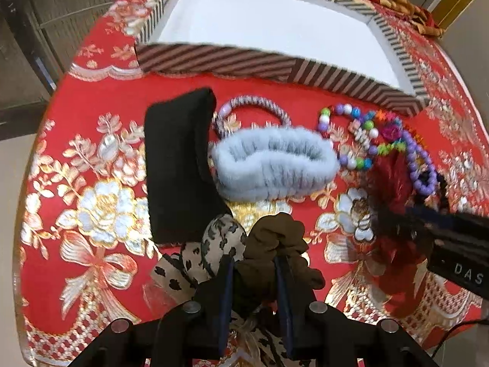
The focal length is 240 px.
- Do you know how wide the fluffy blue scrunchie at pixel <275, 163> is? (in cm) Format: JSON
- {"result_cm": 5.0}
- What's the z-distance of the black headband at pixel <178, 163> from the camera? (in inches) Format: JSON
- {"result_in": 5.5}
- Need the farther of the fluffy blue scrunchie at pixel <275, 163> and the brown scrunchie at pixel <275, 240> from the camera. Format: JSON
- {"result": "fluffy blue scrunchie"}
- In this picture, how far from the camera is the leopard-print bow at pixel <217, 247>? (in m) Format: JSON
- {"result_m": 0.116}
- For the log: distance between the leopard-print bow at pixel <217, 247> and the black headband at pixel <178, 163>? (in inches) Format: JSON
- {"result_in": 2.3}
